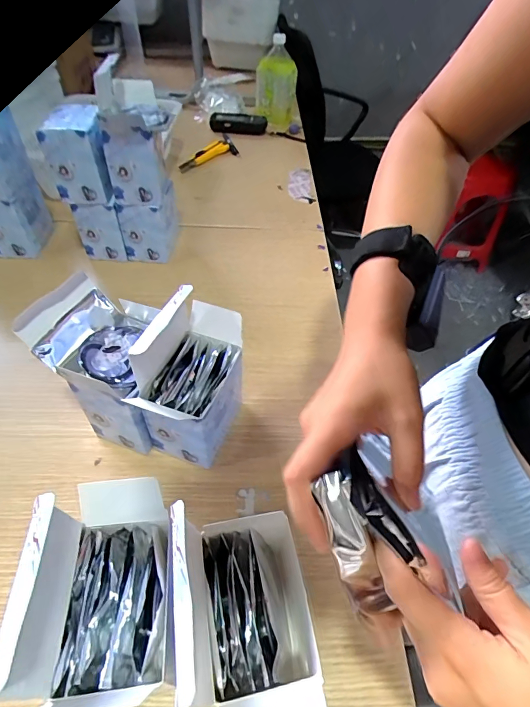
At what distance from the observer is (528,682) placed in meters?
0.174

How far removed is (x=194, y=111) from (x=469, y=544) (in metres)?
1.305

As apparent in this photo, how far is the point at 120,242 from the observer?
646 millimetres

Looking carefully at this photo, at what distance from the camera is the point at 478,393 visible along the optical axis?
30.3 cm

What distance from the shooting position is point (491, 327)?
5.614ft

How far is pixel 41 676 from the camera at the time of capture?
21.6 centimetres

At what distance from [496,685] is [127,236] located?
25.73 inches

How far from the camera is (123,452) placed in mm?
441

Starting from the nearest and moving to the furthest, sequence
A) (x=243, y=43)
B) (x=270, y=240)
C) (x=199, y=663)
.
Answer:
(x=199, y=663) → (x=270, y=240) → (x=243, y=43)

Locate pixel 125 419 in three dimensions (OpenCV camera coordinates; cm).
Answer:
(-13.8, 6.5, 39.3)

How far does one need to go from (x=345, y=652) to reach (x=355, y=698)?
1.14 inches

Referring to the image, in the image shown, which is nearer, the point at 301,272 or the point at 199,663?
the point at 199,663

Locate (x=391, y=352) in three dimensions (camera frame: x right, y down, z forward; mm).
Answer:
(78, -1, 244)

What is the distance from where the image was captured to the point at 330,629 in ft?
1.111

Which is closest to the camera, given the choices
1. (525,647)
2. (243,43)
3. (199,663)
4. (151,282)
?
(525,647)

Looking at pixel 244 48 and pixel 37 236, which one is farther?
pixel 244 48

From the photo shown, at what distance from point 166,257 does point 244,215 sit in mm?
195

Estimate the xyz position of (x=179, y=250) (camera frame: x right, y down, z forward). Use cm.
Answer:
(-14.5, -17.5, 67.9)

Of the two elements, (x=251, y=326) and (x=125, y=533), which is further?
(x=251, y=326)

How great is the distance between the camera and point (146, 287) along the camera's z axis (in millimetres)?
631

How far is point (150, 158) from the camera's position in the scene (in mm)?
556

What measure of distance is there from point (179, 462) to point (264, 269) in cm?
36.8

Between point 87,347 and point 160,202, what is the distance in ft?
1.029
